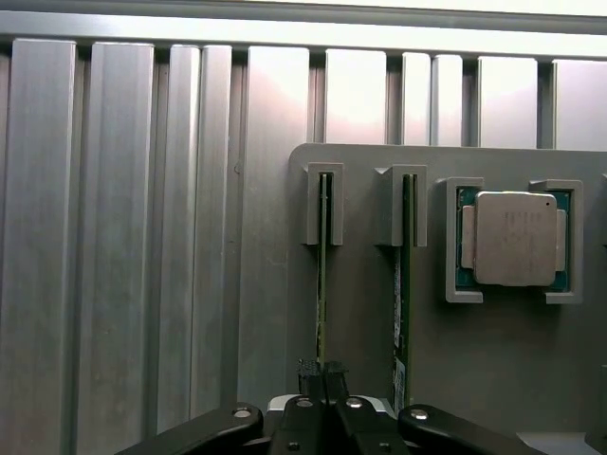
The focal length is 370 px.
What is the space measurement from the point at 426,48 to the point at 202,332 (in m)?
0.18

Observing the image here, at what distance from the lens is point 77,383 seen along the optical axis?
18.6 cm

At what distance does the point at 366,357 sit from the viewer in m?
0.18

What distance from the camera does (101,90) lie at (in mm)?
188

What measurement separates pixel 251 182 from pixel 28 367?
14.5 centimetres

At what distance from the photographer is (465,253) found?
171 mm

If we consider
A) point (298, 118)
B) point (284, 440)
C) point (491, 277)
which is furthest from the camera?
point (298, 118)

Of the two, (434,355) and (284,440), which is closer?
(284,440)

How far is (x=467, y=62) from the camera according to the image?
196 millimetres

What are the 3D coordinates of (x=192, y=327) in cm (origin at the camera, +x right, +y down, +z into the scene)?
(-5.6, 4.8, 18.7)

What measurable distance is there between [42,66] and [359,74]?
162 mm

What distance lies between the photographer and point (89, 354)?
0.608 ft

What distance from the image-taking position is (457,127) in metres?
0.19

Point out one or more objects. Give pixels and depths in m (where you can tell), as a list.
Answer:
- ram (322, 266)
- grey holder (359, 333): 0.181 m
- silver processor (514, 239): 0.169 m

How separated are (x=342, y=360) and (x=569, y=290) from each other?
11.1 centimetres

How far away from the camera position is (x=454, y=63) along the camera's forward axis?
19.3 centimetres

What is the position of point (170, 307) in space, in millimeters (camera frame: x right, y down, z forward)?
(-66, 38, 187)

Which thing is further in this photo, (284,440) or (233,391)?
(233,391)
